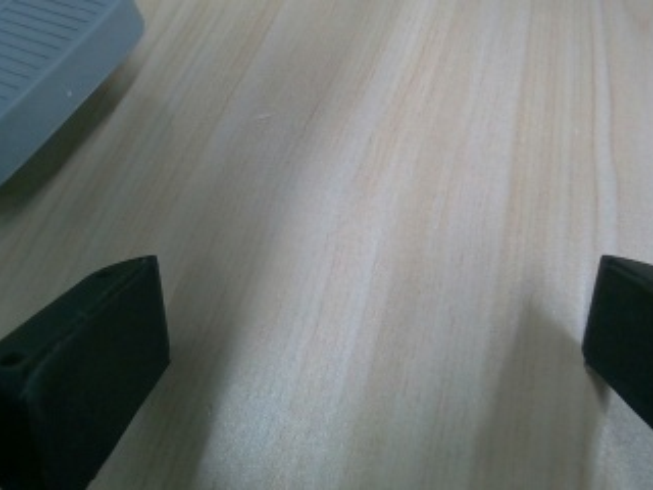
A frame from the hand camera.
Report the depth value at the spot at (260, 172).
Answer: I'd estimate 4.7 in.
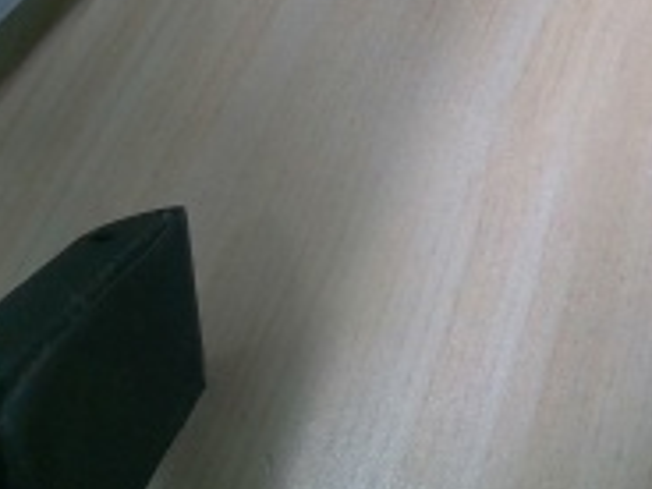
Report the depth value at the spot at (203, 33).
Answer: I'd estimate 5.1 in.
